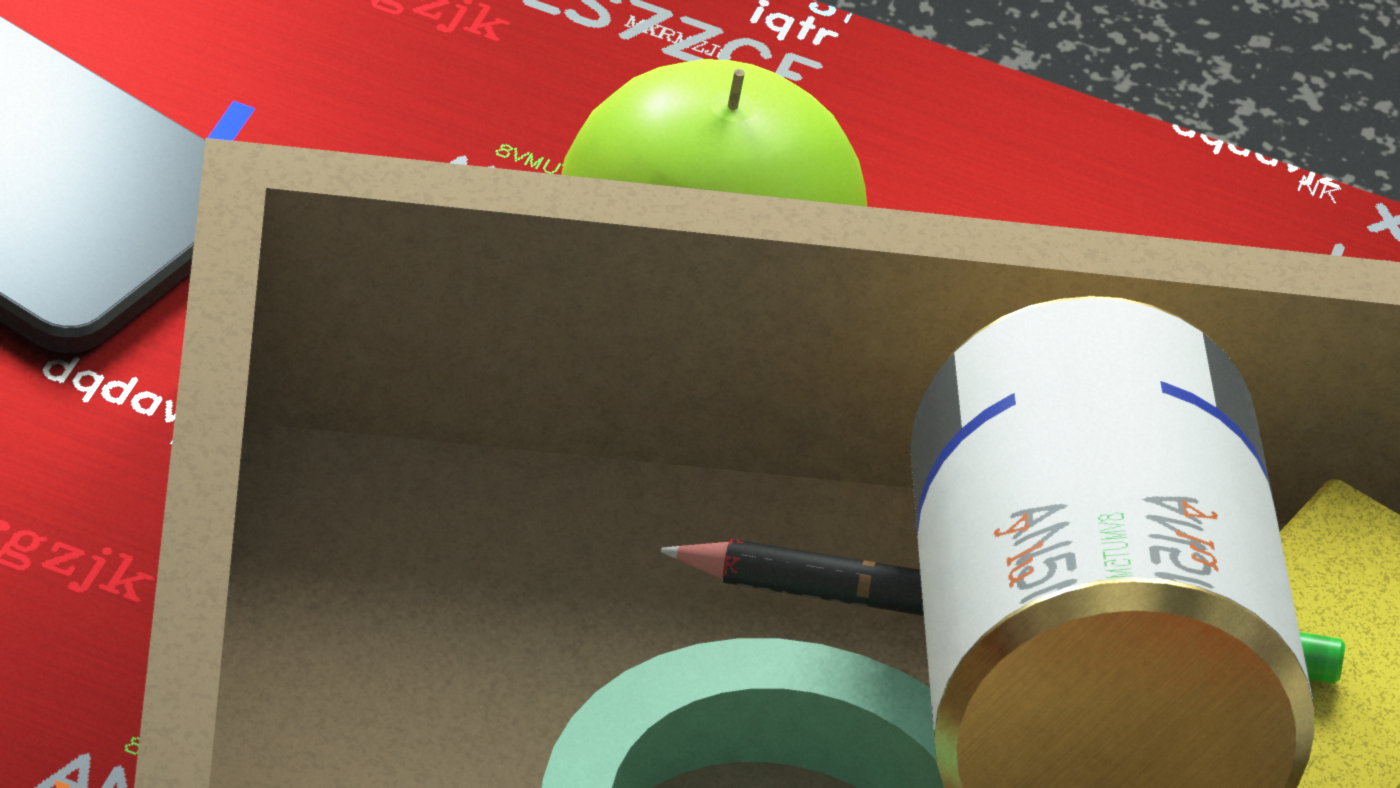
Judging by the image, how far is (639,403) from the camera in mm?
1018

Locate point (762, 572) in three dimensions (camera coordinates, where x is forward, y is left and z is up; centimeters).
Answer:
(97.2, -1.3, -3.8)

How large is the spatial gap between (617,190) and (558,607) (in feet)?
0.303

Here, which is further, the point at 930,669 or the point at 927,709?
the point at 927,709

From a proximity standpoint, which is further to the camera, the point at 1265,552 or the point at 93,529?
the point at 93,529

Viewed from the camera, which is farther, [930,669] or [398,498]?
[398,498]

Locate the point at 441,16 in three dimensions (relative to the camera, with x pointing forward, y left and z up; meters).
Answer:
(1.135, 0.065, 0.094)

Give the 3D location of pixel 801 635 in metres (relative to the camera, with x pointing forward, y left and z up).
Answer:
(1.000, -0.022, -0.053)

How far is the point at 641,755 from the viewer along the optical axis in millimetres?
948

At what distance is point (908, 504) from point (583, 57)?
6.52 inches

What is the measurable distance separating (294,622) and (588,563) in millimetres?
69

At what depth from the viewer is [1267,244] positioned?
111.9 centimetres

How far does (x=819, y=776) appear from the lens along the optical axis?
3.190 ft

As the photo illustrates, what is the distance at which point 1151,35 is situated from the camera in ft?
7.567

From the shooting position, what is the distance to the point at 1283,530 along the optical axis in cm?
99.7

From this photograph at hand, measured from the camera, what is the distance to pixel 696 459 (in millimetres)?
1031

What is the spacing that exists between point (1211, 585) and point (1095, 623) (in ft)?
0.079

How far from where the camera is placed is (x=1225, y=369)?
949 millimetres

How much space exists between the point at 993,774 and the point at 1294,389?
0.556 feet

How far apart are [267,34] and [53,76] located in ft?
0.198

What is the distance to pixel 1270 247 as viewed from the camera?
1.119m
